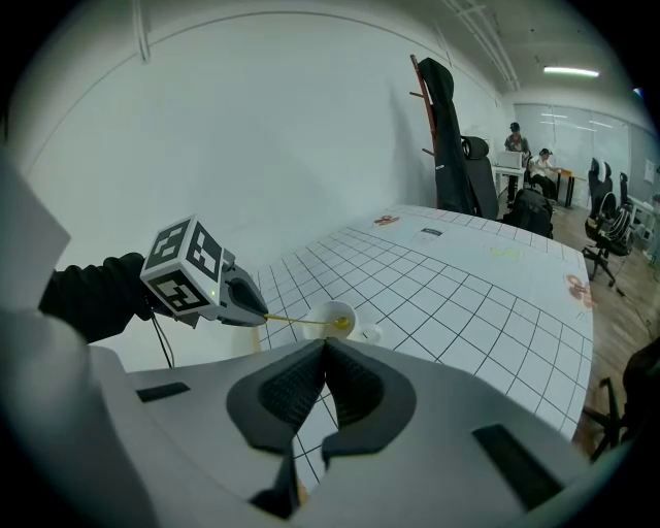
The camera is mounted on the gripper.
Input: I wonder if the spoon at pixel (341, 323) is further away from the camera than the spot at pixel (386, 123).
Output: no
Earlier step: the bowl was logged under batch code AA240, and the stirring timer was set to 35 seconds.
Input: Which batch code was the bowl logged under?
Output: The bowl was logged under batch code AA240.
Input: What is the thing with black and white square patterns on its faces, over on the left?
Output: A cube with printed markers
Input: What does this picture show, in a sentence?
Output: A wide-angle view from a gripper shows a second gripper dipping a yellow utensil into a white bowl on a grid-patterned table in an office.
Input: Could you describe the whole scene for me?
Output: A gripper's dark jaws point toward a white table covered in a black grid, where another gripper with a marker cube holds a thin yellow utensil over a white bowl. A tall black bag leans near the white wall behind the table. Farther back on the right, two people are in an office area with desks and chairs.
